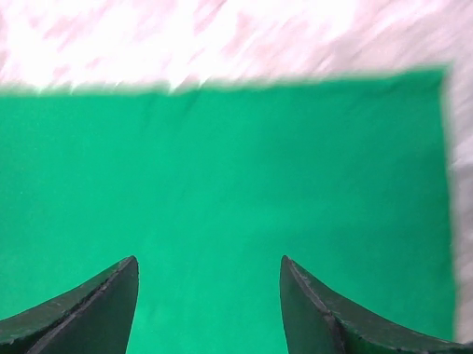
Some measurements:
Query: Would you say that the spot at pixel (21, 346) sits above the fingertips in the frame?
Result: no
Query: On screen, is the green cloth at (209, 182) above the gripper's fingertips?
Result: yes
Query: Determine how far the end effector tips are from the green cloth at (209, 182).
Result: around 12.6 centimetres
